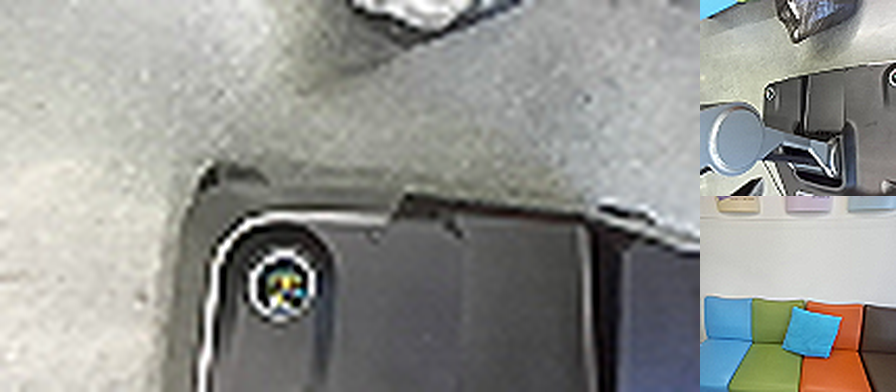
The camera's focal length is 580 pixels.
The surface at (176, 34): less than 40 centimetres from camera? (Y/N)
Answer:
N
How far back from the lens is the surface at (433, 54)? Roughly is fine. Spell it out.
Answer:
eighty-two centimetres
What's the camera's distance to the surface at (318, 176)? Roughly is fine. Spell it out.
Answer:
seventy-eight centimetres
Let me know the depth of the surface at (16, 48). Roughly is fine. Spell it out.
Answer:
sixty-nine centimetres
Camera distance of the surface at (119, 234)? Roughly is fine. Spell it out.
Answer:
seventy-four centimetres
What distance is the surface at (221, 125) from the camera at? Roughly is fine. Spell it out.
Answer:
seventy-five centimetres
